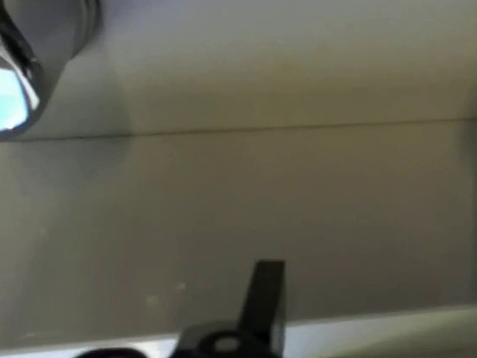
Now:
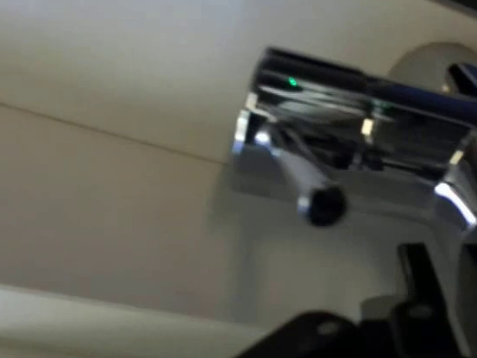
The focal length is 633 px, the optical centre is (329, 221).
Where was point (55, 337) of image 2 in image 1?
[405, 347]
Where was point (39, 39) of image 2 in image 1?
[278, 58]
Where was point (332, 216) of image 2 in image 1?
moved
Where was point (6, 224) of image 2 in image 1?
[326, 253]
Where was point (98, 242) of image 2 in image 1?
[407, 246]
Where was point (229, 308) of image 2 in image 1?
out of view
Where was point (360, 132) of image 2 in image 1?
out of view
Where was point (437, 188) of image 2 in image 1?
out of view
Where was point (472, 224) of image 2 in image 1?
out of view
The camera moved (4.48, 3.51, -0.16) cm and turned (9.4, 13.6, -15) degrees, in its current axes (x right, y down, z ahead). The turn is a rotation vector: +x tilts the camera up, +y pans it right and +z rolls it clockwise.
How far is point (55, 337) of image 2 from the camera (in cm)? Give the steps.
In image 1: (405, 347)
Lens distortion: small
Corrected for the turn = (405, 347) rotated by (-9.4, -13.6, 15) degrees = (204, 456)
Shift in x = 204 - 55 = 149 px
Pixels from centre = 204 - 329 = -125 px
Depth = (focal length · move right - pixels from centre · move ahead) / shift = (633 · 4.48 - (-125) · (-0.16)) / 149 = (2835.84 - 20) / 149 = 2815.84 / 149 = 18.9 cm
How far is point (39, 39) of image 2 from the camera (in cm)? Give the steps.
In image 1: (278, 58)
Lens distortion: small
Corrected for the turn = (278, 58) rotated by (-9.4, -13.6, 15) degrees = (158, 133)
Shift in x = 158 - 39 = 119 px
Pixels from centre = 158 - 329 = -171 px
Depth = (focal length · move right - pixels from centre · move ahead) / shift = (633 · 4.48 - (-171) · (-0.16)) / 119 = (2835.84 - 27.36) / 119 = 2808.48 / 119 = 23.6 cm
